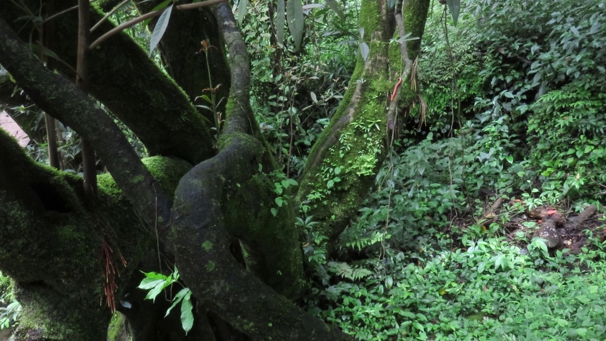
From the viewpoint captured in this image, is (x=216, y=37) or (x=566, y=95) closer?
(x=216, y=37)

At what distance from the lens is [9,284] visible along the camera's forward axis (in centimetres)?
231

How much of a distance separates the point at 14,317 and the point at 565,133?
4752 mm

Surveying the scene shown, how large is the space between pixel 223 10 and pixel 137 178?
5.34 ft

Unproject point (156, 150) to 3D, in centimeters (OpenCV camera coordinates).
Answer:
(-85, -11, 241)

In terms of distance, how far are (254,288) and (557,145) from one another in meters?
3.56

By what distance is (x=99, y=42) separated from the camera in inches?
62.5

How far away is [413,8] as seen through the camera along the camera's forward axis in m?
3.60

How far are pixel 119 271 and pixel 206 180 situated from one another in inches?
26.6

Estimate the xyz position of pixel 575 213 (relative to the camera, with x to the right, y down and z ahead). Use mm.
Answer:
(2355, 369, 3614)

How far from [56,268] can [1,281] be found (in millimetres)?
1955

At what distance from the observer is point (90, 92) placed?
197 cm

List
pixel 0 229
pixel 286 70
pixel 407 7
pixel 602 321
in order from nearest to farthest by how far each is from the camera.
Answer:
pixel 0 229 → pixel 602 321 → pixel 407 7 → pixel 286 70

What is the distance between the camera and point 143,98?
2.12 metres

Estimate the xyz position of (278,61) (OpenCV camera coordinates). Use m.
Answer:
(-0.24, -1.09, 4.18)

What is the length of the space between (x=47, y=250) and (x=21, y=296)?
0.29 m

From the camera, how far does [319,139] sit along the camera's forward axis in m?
3.78

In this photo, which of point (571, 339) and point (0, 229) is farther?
point (571, 339)

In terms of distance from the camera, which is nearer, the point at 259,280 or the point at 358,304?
the point at 259,280

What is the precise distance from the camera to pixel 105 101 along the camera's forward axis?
2.06m

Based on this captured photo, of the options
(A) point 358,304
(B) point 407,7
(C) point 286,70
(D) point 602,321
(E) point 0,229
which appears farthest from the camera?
(C) point 286,70

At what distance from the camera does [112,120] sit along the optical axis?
5.10 ft

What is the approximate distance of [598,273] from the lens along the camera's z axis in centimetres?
286
